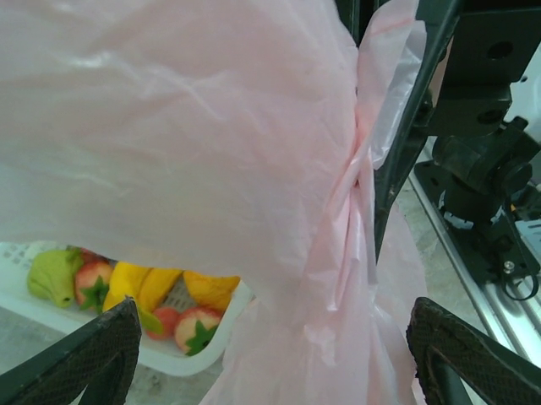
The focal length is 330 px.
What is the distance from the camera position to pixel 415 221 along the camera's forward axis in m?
0.437

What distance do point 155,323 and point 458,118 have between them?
12.02 inches

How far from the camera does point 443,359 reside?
77 mm

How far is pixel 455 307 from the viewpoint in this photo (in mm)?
356

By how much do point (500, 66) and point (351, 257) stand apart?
9.3cm

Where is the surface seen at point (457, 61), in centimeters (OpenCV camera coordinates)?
(6.5, -5.0, 11.4)

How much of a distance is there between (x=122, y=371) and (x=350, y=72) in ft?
0.315

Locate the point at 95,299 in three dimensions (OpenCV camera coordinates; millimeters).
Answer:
(-207, 113, 391)

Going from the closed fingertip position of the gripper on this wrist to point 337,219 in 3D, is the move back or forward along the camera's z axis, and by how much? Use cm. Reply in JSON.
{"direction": "back", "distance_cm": 1.8}

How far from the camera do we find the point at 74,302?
396mm

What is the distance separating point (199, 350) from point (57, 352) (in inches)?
11.07

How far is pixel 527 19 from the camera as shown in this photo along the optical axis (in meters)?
0.102

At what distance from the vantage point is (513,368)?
0.058m

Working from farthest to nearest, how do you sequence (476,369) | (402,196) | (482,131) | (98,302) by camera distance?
1. (402,196)
2. (98,302)
3. (482,131)
4. (476,369)

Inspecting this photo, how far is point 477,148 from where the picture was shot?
1.069ft

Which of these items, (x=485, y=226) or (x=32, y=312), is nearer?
(x=32, y=312)

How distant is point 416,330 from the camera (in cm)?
9.1

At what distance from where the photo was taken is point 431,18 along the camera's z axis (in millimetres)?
77

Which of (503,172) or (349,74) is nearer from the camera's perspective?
(349,74)

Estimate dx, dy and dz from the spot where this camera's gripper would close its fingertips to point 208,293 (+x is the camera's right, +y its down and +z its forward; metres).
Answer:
(-0.067, 0.063, 0.260)

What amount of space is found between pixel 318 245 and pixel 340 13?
0.062m

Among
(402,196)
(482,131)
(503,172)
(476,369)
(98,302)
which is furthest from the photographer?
(402,196)

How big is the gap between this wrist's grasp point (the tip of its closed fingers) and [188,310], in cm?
27.8

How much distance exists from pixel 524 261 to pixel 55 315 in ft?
1.633

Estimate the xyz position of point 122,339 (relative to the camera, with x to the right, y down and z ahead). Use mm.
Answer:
(-38, 35, 85)

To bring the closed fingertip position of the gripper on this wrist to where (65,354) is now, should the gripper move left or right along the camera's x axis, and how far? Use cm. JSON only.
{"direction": "left", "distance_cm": 4.2}

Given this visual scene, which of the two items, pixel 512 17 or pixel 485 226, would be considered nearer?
pixel 512 17
